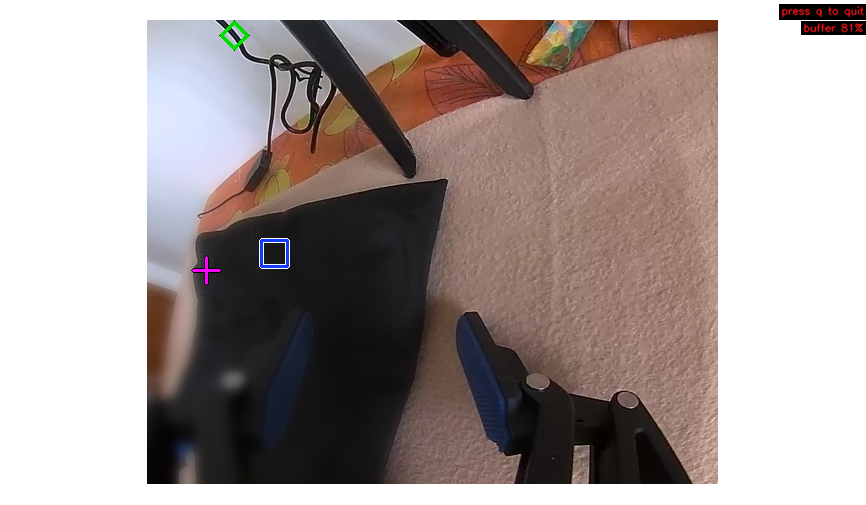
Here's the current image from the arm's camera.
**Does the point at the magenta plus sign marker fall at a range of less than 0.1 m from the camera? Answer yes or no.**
no

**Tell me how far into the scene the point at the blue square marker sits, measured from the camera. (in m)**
0.202 m

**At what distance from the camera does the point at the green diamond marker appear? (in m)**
0.145 m

